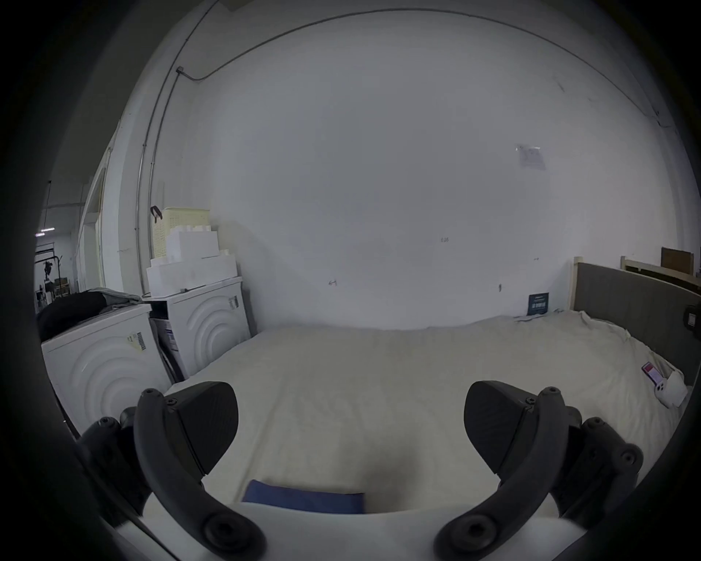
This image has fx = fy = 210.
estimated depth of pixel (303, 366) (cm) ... 76.6
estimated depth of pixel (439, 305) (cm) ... 108.1
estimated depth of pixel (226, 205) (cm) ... 128.3
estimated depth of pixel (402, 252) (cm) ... 108.3
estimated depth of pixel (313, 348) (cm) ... 91.8
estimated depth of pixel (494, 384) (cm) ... 6.9
